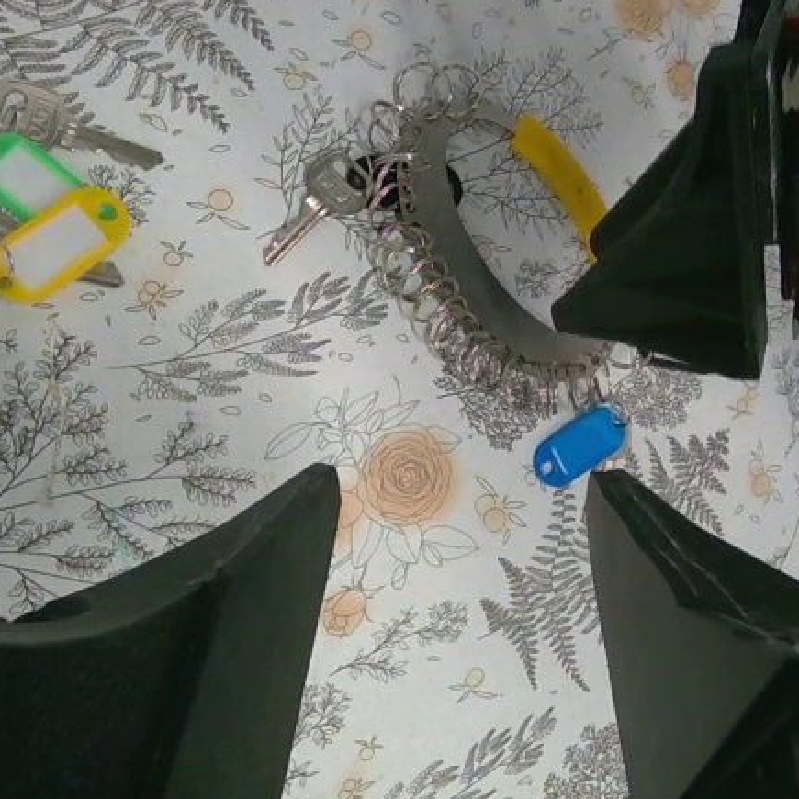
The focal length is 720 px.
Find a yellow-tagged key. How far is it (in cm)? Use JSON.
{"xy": [57, 247], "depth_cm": 23.2}
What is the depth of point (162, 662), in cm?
6.5
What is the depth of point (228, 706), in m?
0.08
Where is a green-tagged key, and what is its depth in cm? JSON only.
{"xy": [13, 168], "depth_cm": 22.9}
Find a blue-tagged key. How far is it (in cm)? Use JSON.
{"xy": [592, 438], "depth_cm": 31.9}
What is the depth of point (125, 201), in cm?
24.6
